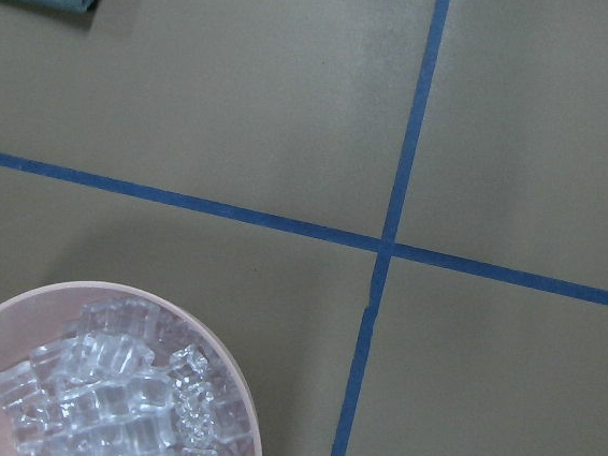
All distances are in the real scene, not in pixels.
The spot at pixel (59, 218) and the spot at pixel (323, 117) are 21.7 cm apart.
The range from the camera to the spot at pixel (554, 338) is 34.8 cm.
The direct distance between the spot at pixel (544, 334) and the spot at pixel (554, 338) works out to 0.8 cm.
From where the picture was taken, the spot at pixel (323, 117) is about 37.3 cm away.
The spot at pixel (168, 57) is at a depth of 38.7 cm.
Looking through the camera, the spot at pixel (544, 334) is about 34.9 cm away.
